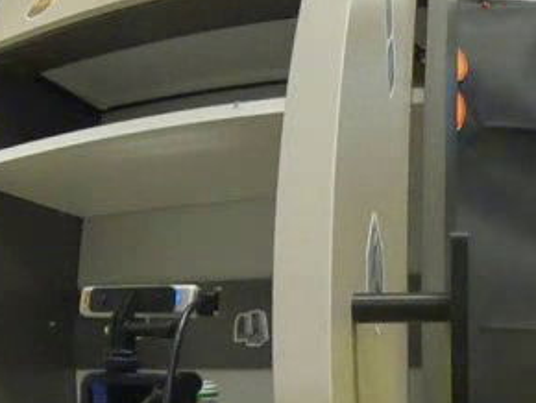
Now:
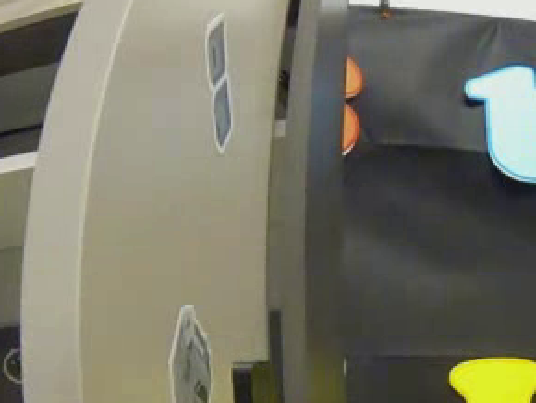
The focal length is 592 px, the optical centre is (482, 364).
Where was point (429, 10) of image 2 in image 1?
[527, 0]
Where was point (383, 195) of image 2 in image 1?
[490, 174]
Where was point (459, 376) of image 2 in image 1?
out of view
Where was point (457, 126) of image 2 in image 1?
out of view
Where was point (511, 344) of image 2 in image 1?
out of view
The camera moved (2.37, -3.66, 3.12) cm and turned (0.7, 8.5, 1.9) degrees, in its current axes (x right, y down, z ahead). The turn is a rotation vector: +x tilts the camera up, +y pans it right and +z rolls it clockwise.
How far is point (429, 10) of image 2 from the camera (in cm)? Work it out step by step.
In image 1: (527, 0)
Lens distortion: too large to triangulate
Depth ≈ 101.5 cm
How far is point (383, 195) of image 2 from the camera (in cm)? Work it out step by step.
In image 1: (490, 174)
Lens distortion: too large to triangulate
Depth ≈ 97.0 cm
